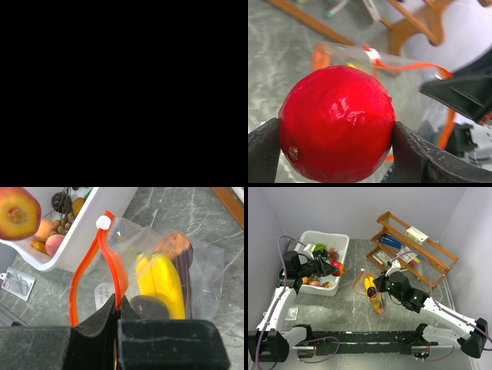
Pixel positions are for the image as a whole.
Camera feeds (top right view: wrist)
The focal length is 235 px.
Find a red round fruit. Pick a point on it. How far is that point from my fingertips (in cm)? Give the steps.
Where the fingertips would meet: at (337, 123), depth ≈ 14.9 cm
Red round fruit: at (336, 116), depth ≈ 11.8 cm
Ahead = object depth − fingertip depth = 11.8 − 14.9 = -3.1 cm
Right of the fingertips ≈ 0.1 cm
Down from the fingertips ≈ -0.7 cm
Total distance = √(ahead² + right² + down²) = √((-3.1)² + 0.1² + (-0.7)²) = 3.2 cm
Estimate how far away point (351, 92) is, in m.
0.124
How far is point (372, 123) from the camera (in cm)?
12.3
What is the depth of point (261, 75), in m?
0.407
